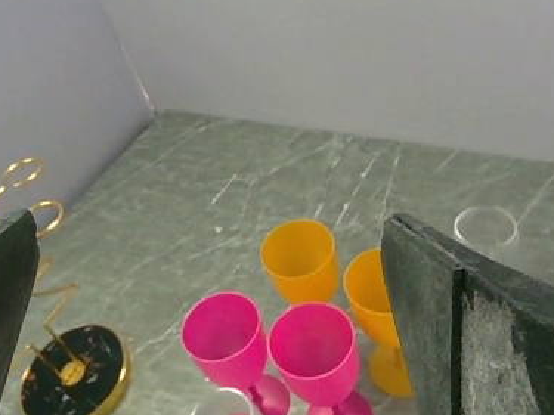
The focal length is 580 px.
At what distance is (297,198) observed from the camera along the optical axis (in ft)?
3.130

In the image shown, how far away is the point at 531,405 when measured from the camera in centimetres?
8.5

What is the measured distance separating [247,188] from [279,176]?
59 mm

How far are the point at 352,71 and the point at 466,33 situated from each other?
0.198 m

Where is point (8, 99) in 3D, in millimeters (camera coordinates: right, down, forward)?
(-466, -186, 959)

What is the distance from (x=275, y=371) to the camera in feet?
2.433

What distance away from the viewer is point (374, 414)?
2.243ft

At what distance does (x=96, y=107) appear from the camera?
1.135 metres

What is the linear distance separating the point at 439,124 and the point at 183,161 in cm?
46.5

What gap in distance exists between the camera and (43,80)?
101.3 centimetres

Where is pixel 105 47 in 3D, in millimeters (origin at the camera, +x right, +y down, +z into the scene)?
(-345, -320, 1122)

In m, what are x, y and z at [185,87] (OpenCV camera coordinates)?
(-0.188, -0.246, 1.168)

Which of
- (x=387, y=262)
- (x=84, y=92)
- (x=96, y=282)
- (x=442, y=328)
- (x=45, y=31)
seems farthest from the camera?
(x=84, y=92)

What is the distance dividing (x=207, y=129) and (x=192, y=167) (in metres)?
0.115

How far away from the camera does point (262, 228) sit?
36.44 inches

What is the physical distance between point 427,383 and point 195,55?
102.4 cm

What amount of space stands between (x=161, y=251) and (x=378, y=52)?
0.463 meters

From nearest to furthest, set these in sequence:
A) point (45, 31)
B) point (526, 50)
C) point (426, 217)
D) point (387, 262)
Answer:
point (387, 262), point (526, 50), point (426, 217), point (45, 31)

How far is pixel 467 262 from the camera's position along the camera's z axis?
0.362ft

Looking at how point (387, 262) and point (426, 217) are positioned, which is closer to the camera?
point (387, 262)

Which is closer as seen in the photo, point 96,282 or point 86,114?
point 96,282

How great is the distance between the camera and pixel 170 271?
2.979ft

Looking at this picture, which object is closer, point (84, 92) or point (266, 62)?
point (266, 62)
